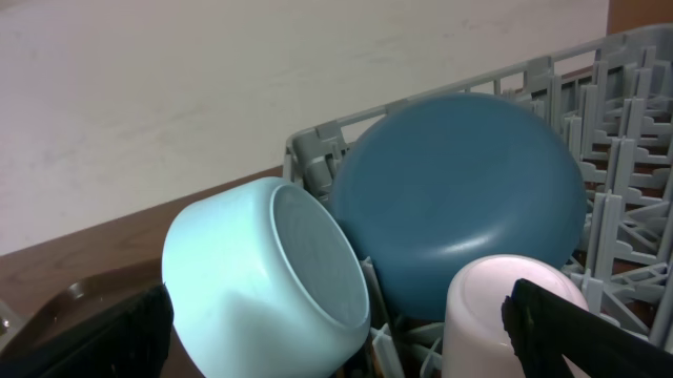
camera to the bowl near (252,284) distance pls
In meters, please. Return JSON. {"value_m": 0.133}
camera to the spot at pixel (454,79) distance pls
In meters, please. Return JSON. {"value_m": 0.594}
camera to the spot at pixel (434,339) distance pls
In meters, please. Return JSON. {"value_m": 0.241}
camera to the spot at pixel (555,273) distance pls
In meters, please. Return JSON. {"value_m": 0.155}
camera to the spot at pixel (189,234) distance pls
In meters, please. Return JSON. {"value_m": 0.150}
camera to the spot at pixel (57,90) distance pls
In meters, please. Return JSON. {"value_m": 0.517}
